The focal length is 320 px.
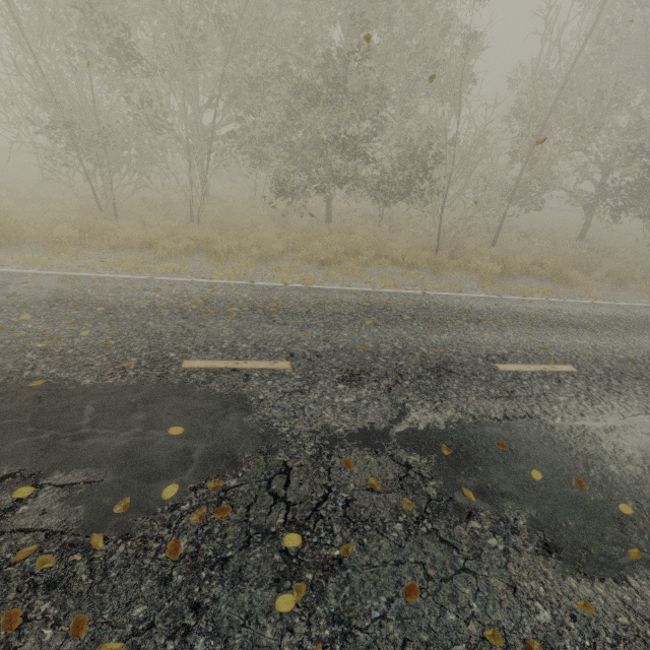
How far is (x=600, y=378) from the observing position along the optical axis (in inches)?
217

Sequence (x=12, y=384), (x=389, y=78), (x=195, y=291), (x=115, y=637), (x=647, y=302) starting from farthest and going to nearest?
(x=389, y=78) > (x=647, y=302) > (x=195, y=291) > (x=12, y=384) > (x=115, y=637)

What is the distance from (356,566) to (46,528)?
250 cm

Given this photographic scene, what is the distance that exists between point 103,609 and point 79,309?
16.2 feet

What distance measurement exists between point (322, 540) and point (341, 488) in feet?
1.73

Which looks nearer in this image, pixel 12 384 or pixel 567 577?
pixel 567 577

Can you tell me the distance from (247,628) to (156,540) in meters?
0.97

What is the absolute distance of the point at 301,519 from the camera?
9.46ft

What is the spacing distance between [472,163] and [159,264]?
10.8 metres

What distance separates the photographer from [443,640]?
2289 millimetres

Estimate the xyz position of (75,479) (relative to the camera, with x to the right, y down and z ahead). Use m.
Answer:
(-2.26, 1.41, 2.95)

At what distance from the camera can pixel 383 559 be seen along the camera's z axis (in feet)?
8.81

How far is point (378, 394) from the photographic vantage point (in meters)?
4.47

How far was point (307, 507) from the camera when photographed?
2982 millimetres

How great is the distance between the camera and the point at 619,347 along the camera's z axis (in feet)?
22.0

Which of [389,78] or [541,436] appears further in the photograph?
[389,78]

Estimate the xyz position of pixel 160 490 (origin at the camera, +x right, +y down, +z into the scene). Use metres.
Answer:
(-1.49, 1.50, 2.96)

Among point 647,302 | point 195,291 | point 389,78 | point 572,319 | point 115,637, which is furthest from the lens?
point 389,78

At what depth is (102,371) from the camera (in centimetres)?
425

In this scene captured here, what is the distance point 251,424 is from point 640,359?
748 centimetres

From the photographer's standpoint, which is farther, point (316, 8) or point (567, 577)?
point (316, 8)

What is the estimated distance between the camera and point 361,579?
8.34 feet

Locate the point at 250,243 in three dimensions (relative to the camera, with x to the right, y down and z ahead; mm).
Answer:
(-2410, -2639, 10492)
